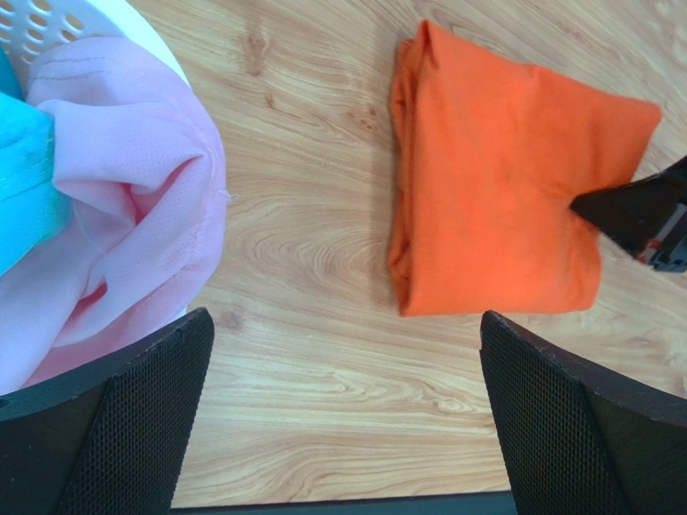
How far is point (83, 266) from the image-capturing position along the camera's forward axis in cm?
17.3

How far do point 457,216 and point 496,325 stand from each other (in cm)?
22.2

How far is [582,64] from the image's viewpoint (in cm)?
45.6

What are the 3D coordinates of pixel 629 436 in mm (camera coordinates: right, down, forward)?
(43, 27, 69)

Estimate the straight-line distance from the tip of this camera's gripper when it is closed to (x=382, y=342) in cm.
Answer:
20.5

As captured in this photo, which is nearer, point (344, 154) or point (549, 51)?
point (344, 154)

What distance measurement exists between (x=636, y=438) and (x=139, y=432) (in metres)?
0.09

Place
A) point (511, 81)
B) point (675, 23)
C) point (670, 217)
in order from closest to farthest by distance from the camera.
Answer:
point (670, 217) < point (511, 81) < point (675, 23)

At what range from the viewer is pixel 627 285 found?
50.9 centimetres

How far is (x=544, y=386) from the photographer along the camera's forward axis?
99 mm

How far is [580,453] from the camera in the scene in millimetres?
83

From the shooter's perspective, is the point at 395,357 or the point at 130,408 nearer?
the point at 130,408

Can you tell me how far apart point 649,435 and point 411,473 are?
13.22 inches

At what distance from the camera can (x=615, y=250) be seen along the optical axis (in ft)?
1.63

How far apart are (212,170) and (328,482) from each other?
254 mm

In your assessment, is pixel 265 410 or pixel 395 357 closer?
pixel 265 410

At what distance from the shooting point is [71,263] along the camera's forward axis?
0.567 ft

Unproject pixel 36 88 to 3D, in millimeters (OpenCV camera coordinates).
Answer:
(-127, -70, 192)

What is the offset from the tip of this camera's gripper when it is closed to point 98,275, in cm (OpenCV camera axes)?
(-9.1, -1.4, 2.2)

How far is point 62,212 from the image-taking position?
0.17 m

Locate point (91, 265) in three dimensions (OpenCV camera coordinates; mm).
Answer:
(-93, 3, 172)

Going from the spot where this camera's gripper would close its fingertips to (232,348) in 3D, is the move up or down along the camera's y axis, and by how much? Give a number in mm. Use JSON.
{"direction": "down", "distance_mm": 37}

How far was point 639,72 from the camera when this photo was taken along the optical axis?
20.01 inches

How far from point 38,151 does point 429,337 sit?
11.44 inches

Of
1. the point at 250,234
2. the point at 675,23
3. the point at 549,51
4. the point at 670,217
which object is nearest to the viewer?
the point at 250,234

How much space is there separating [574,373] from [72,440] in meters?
0.09

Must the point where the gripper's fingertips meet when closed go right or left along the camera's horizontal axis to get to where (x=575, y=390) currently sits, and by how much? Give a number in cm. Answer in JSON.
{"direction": "right", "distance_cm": 4.3}
